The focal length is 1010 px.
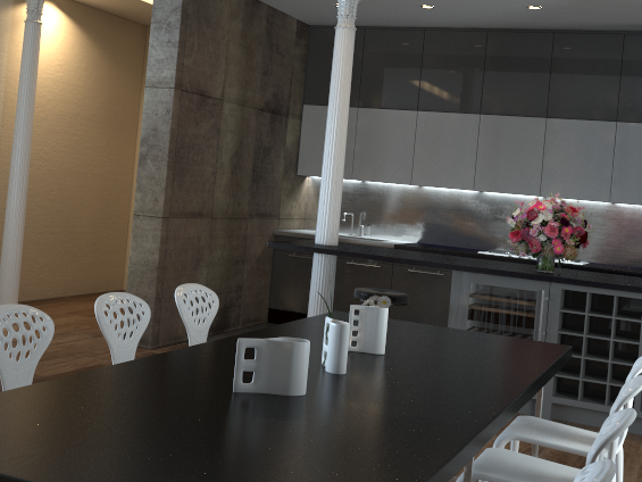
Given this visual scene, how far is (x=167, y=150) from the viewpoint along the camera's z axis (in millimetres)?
7710

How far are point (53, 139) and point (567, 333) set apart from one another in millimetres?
5334

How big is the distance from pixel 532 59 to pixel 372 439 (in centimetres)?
726

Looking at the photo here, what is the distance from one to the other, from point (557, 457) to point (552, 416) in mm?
1054

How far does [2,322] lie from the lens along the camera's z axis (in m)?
3.59

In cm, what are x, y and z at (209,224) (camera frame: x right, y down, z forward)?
(-94, -14, 851)

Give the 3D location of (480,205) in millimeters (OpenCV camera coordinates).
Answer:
(1531, -356, 9979)

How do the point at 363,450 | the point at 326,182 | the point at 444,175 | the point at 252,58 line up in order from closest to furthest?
the point at 363,450
the point at 326,182
the point at 252,58
the point at 444,175

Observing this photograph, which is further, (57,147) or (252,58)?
(57,147)

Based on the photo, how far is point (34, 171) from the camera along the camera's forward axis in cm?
944

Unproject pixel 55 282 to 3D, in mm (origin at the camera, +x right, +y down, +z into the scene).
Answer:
(-2667, 423, 9977)

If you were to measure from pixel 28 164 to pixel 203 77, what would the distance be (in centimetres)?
190

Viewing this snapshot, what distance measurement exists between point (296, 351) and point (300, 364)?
0.04 m

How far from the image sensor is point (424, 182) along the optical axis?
32.1 feet

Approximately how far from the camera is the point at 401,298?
6992 millimetres

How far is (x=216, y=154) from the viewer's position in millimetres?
8484

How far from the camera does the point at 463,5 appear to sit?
27.8ft

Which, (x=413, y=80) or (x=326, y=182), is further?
(x=413, y=80)

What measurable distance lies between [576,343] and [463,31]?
3718 mm

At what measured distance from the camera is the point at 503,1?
8.20m

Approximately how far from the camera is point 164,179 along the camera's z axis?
25.3 feet

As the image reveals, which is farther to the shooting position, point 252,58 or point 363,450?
point 252,58

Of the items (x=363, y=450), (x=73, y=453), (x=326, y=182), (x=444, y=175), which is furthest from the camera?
(x=444, y=175)
